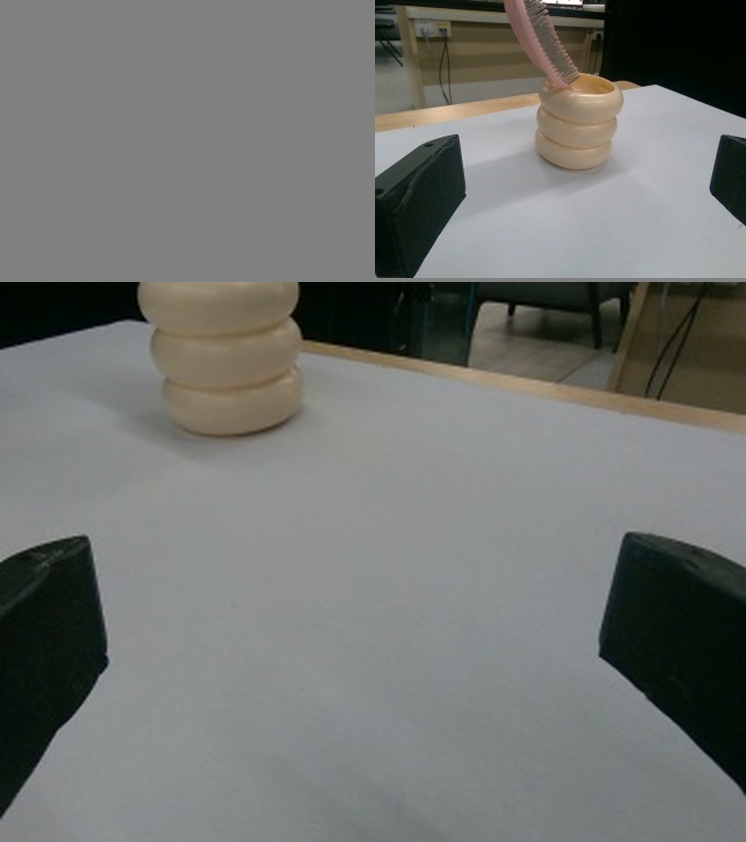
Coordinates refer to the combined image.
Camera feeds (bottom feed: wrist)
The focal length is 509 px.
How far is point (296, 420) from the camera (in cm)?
36.9
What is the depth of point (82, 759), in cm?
15.6
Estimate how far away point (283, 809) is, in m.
0.141
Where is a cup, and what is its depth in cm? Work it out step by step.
Location: (227, 364)
Edges: (155, 358), (296, 358)
Size in pixels = 296 - 155 = 141 px
Real size ~ 9.2 cm
Distance = focal length * real size / size in pixels = 509 * 9.2 / 141 = 33.2 cm
